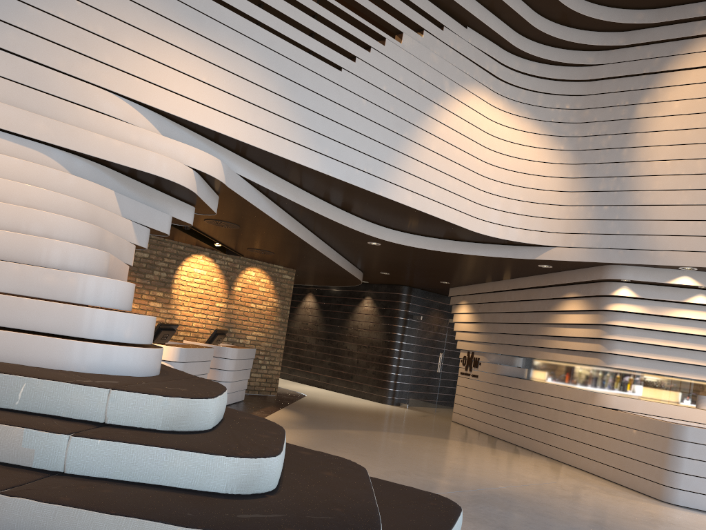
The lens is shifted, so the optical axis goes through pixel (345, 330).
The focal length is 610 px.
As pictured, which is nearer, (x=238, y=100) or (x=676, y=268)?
(x=238, y=100)

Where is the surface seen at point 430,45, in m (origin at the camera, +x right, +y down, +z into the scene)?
(0.96, -3.24, 6.90)

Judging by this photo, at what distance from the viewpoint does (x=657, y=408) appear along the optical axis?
7.92 m

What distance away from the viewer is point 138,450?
2.54m

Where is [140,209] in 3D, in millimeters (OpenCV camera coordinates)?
(-1689, -999, 5008)

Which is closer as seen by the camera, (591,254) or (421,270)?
(591,254)

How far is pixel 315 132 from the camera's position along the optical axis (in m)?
5.93

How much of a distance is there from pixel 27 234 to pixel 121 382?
120 centimetres

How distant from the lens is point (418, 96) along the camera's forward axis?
6800 millimetres

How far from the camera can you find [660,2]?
7162 millimetres

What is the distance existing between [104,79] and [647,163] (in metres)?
6.10

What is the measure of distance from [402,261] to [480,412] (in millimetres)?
3233

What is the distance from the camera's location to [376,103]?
6.39 metres

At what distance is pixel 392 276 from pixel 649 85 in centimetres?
593

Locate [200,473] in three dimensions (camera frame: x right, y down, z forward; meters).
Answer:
(-0.61, 0.60, 2.55)

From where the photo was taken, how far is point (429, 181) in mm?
7048

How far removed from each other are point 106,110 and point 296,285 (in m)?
11.9

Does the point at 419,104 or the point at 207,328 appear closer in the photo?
the point at 419,104

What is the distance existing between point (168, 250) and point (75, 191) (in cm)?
607

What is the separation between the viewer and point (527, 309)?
971cm

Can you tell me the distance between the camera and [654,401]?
321 inches

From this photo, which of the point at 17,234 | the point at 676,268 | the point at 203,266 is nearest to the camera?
the point at 17,234

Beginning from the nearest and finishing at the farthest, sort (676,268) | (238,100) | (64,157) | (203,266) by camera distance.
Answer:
(64,157) → (238,100) → (676,268) → (203,266)
